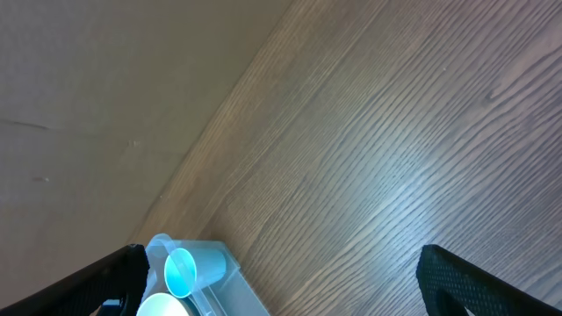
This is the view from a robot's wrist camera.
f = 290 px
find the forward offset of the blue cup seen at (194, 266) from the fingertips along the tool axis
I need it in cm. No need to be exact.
Approx. 26 centimetres

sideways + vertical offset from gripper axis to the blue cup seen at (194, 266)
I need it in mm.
132 millimetres to the left; 266 millimetres down

